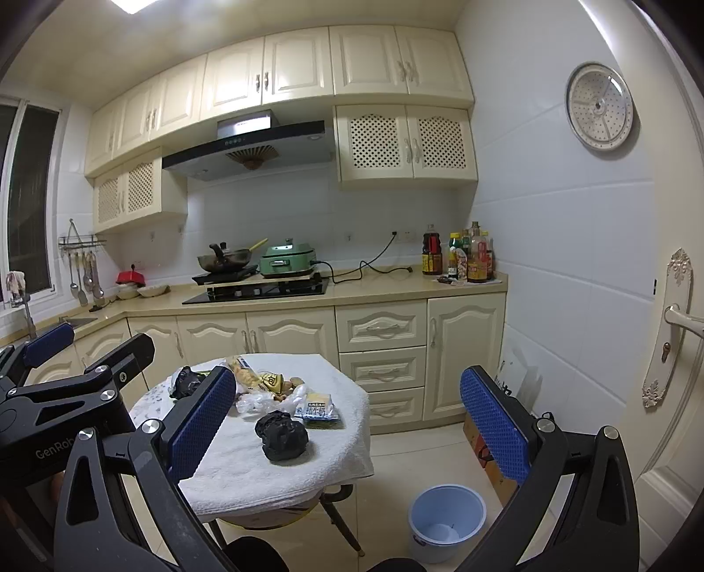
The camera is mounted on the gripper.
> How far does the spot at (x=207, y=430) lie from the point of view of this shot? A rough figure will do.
Approximately 9 centimeters
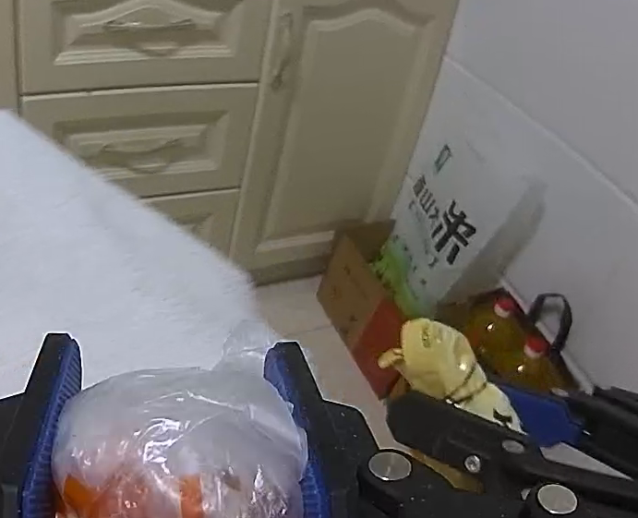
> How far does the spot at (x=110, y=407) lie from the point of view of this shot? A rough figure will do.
Approximately 10 centimeters
